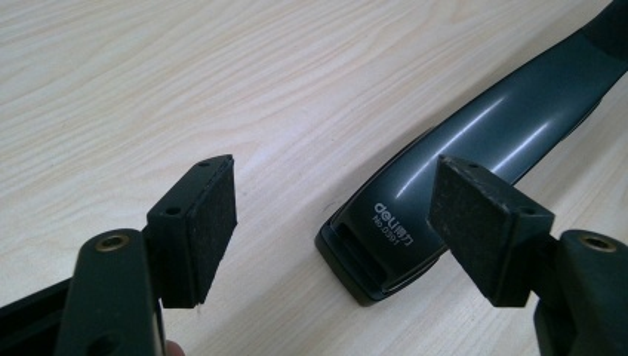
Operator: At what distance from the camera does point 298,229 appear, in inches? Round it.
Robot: Depth: 7in.
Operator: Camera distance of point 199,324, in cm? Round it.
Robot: Somewhere near 15cm.
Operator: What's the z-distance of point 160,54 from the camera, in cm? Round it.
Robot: 22cm, roughly.
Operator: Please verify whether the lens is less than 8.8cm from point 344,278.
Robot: no
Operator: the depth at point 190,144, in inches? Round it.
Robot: That's 8in.
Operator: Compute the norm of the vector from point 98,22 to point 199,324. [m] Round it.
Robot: The distance is about 0.22m.
